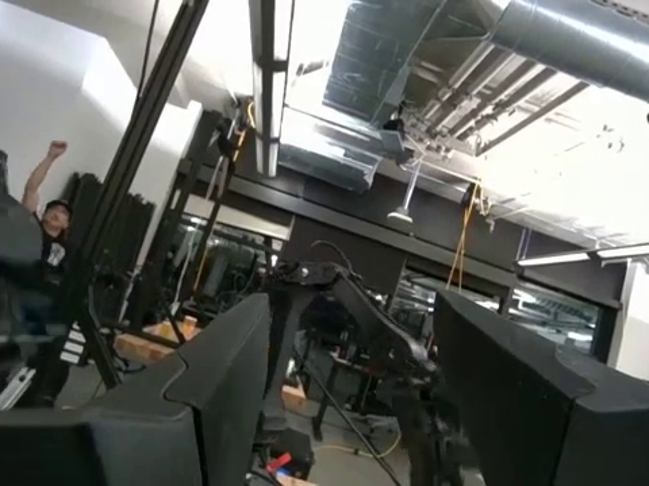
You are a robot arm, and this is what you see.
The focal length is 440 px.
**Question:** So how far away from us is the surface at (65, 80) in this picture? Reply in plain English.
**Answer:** Roughly 3.51m from the viewpoint.

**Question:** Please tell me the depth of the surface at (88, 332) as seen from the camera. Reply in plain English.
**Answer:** Close to 0.73m.

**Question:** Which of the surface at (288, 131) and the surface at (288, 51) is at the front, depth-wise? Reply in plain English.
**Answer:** The surface at (288, 51).

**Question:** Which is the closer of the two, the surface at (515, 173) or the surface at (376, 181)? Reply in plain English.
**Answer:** Pretty sure it's the surface at (515, 173).

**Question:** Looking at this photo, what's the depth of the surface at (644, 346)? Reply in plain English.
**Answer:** Roughly 4.65m.

